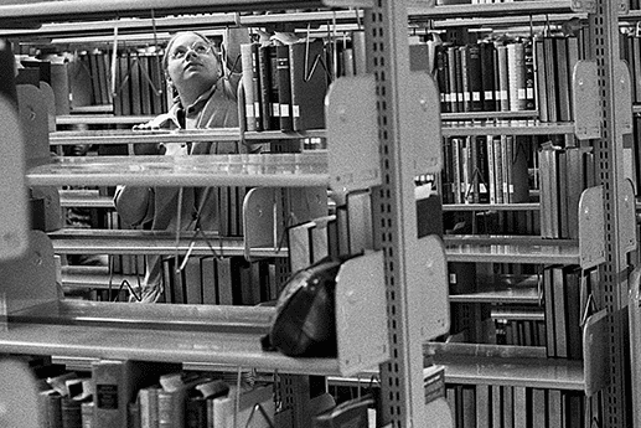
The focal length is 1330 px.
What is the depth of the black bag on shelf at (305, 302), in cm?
288.1
